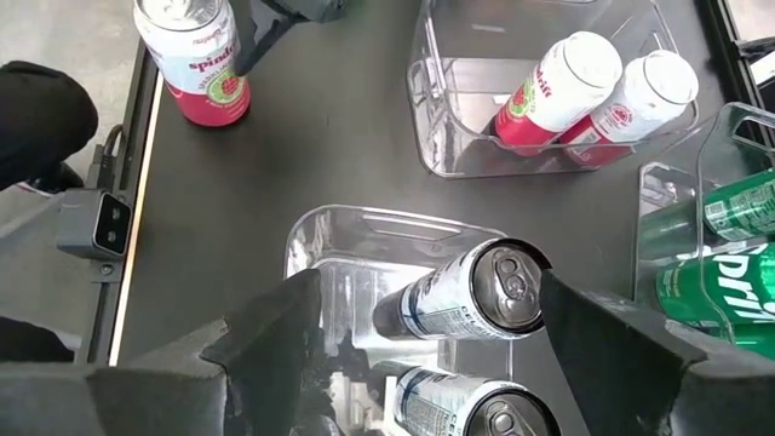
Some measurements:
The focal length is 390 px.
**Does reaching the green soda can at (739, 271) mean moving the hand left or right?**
Right.

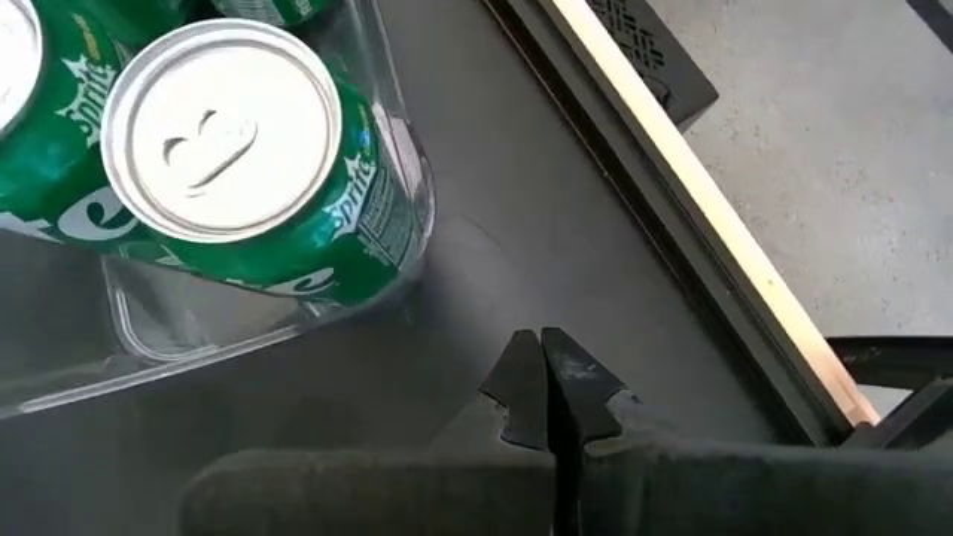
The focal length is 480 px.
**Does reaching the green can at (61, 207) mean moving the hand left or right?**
Left.

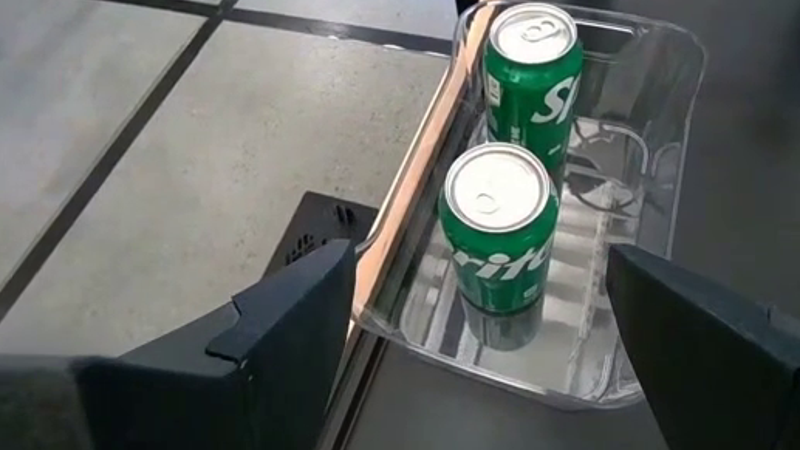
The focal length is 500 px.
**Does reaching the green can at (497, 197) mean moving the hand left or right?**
Right.

